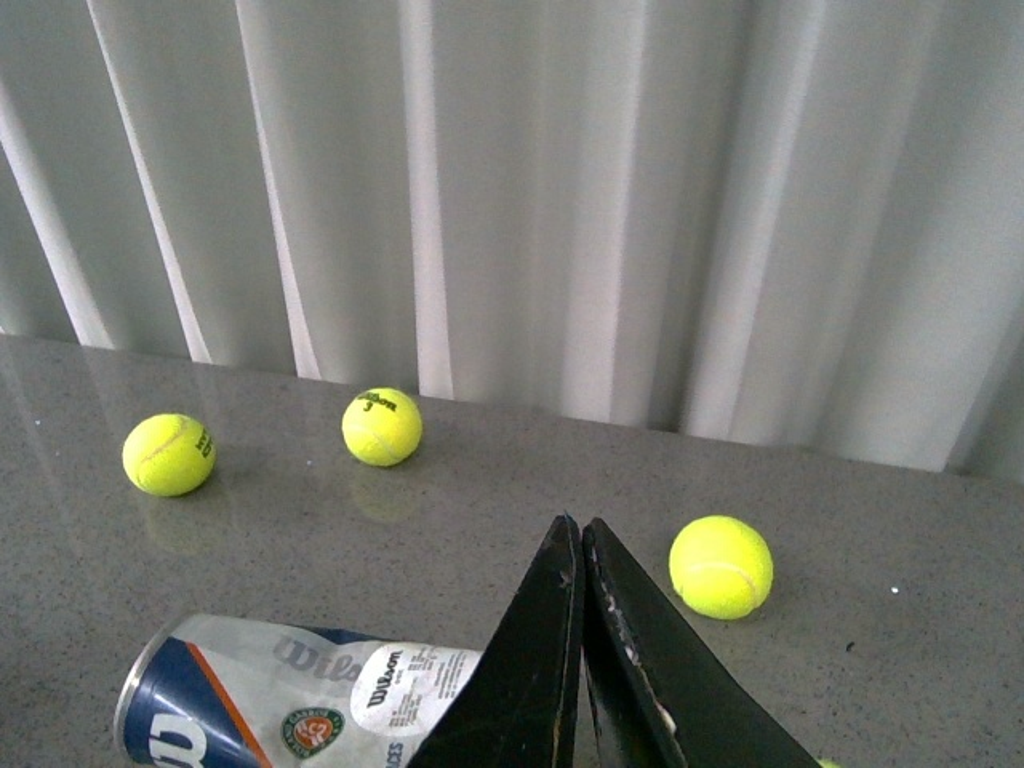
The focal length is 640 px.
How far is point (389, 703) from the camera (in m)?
0.271
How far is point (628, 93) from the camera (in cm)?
48.5
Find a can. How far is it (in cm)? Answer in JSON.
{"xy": [272, 703], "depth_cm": 27.0}
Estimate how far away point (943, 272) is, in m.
0.517
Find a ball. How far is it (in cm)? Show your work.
Pixel: (720, 564)
Opposite edges: (668, 568), (773, 568)
Span in pixels = 773 − 668 = 105 px
Real span ≈ 6.8 cm
Distance from the camera = focal length × real span / span in pixels = 640 × 6.8 / 105 = 41.4 cm
